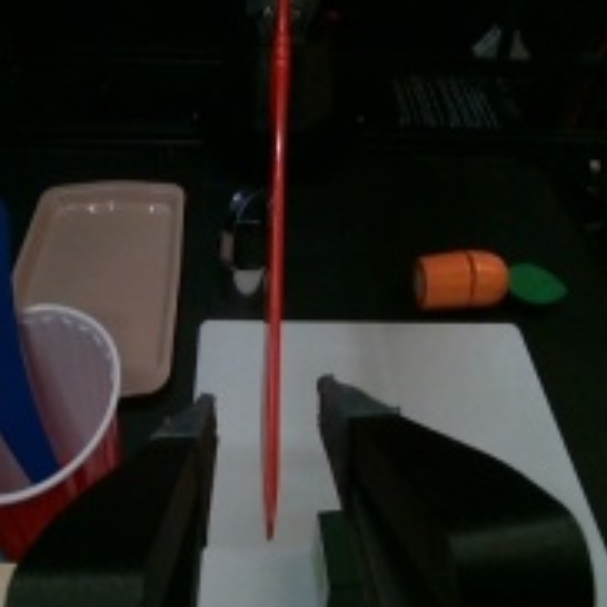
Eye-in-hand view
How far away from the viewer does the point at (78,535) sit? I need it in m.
0.076 metres.
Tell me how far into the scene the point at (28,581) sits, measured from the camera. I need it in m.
0.067 metres.
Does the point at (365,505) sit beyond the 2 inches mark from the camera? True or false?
True.
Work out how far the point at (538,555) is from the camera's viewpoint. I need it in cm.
7.4 centimetres.
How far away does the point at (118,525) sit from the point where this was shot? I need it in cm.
7.9 centimetres.
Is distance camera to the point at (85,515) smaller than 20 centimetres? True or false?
True.
